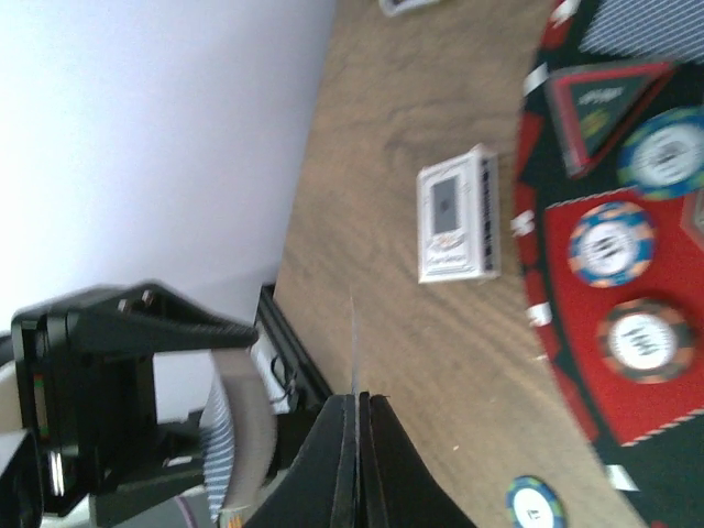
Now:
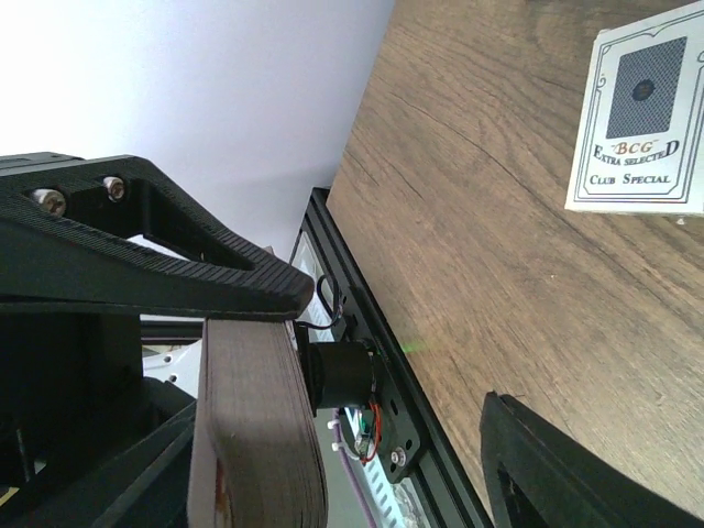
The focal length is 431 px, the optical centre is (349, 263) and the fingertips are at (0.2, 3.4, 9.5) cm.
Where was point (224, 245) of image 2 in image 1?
[210, 319]
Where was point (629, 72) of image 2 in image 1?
[437, 194]
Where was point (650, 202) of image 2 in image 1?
[459, 272]
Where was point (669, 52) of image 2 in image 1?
[452, 183]
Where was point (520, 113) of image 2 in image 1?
[393, 218]
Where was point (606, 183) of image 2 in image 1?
[437, 262]
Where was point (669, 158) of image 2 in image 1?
[463, 244]
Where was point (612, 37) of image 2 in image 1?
[426, 174]
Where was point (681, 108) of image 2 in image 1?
[463, 214]
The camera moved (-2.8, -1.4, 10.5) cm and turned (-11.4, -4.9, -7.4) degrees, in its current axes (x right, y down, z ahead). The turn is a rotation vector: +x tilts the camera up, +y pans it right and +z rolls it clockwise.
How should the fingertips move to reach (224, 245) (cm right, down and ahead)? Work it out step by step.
In image 1: (210, 319)
Lens distortion: too large to triangulate
Depth ≈ 11.4 cm
Right of the camera = (x − centre x) × depth / focal length = (224 − 349) × 11.4 / 431 = -3.3 cm
Down from the camera = (y − centre y) × depth / focal length = (245 − 263) × 11.4 / 431 = -0.5 cm
From the fingertips = (right, down, depth) − fingertips = (-3.3, -0.5, 11.4) − (0.2, 3.4, 9.5) = (-3.5, -3.9, 1.9) cm
Would the fingertips close on that exact spot? no
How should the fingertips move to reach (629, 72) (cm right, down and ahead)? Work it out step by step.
In image 1: (437, 194)
Lens distortion: small
Corrected for the turn = (437, 194) rotated by (11.4, 4.9, 7.4) degrees = (497, 115)
Disparity in x = 497 − 629 = -132 px
Pixels from centre = 497 − 349 = 148 px
Depth = (focal length × move right − pixels from centre × move ahead) / disparity = (431 × (-2.8) − 148 × 10.5) / (-132) = (-1206.8 − 1554) / (-132) = -2760.8 / (-132) = 20.9 cm
Right of the camera ≈ 13.8 cm
Down from the camera ≈ -9.4 cm
From the fingertips = (right, down, depth) − fingertips = (13.8, -9.4, 20.9) − (0.2, 3.4, 9.5) = (13.6, -12.8, 11.4) cm
Would the fingertips close on that exact spot? no
